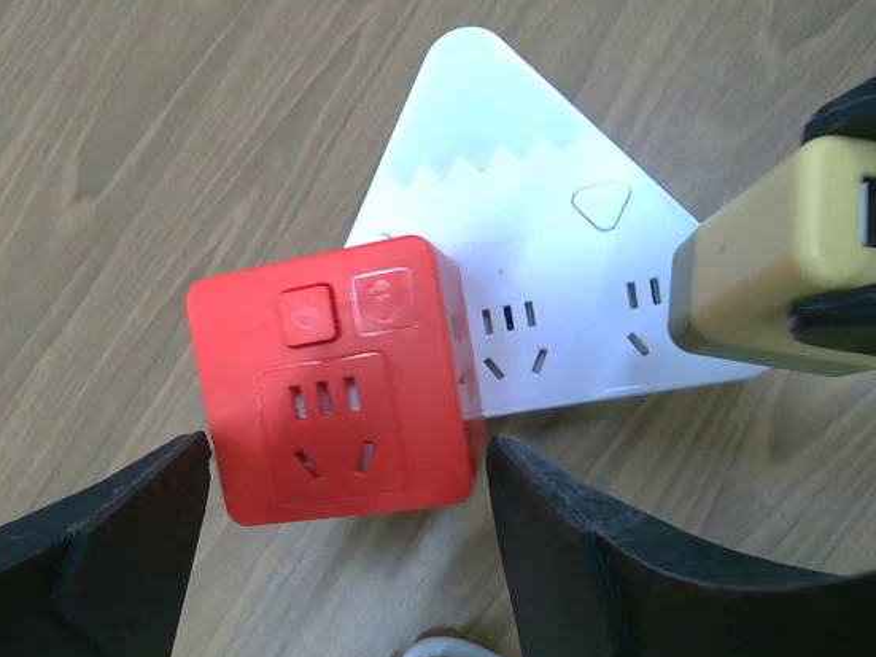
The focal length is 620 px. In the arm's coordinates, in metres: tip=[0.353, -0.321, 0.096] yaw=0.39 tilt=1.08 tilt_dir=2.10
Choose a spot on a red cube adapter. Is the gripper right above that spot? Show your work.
Red cube adapter: pixel (331, 380)
Going straight down, the gripper lands at: (347, 445)
Error right in the image ≈ 0.001 m
Error up in the image ≈ 0.014 m
Image right, in the arm's axes = (cos(yaw), sin(yaw)) = (cos(0.39), sin(0.39)) = (0.925, 0.380)
Image up, in the arm's axes = (-sin(yaw), cos(yaw)) = (-0.380, 0.925)
Move = error right × image right + error up × image up = 0.001 × (0.925, 0.380) + 0.014 × (-0.380, 0.925) = (-0.004, 0.013) m
Target = tip + move = (0.353, -0.321) + (-0.004, 0.013) = (0.349, -0.308) m
Distance to move = √((-0.004)² + 0.013²) = 0.014 m
Lined up (within 0.02 m)? 0.014 < 0.02, so yes
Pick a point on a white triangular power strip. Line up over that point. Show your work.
White triangular power strip: pixel (542, 210)
Going straight down, the gripper lands at: (347, 445)
Error right in the image ≈ 0.049 m
Error up in the image ≈ 0.070 m
Image right, in the arm's axes = (cos(yaw), sin(yaw)) = (cos(0.39), sin(0.39)) = (0.925, 0.380)
Image up, in the arm's axes = (-sin(yaw), cos(yaw)) = (-0.380, 0.925)
Move = error right × image right + error up × image up = 0.049 × (0.925, 0.380) + 0.070 × (-0.380, 0.925) = (0.019, 0.083) m
Target = tip + move = (0.353, -0.321) + (0.019, 0.083) = (0.372, -0.238) m
Distance to move = √(0.019² + 0.083²) = 0.085 m
Lined up before the move (within 0.02 m)? 0.085 ≥ 0.02, so no
